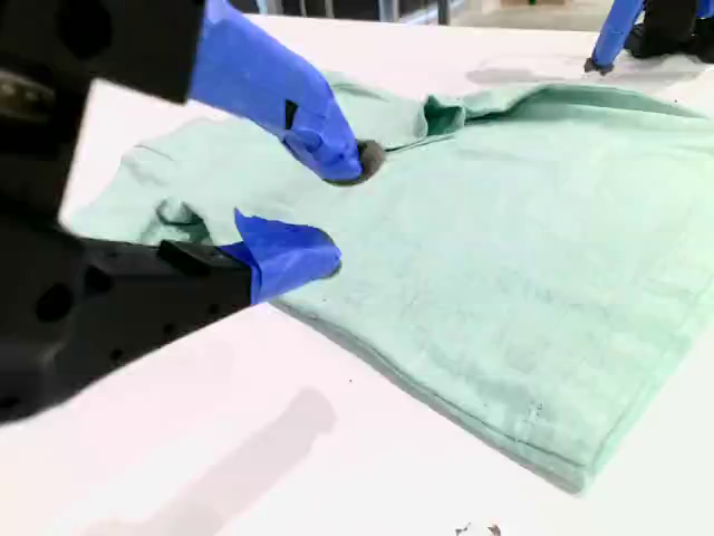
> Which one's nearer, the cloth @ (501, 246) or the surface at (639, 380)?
surface at (639, 380)
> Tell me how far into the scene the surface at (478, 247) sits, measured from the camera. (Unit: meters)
0.233
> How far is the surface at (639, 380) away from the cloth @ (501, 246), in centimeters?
8.8
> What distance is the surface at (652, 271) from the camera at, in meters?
0.209
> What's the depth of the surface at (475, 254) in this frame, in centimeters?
22.9
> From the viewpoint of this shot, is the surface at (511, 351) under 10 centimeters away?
no
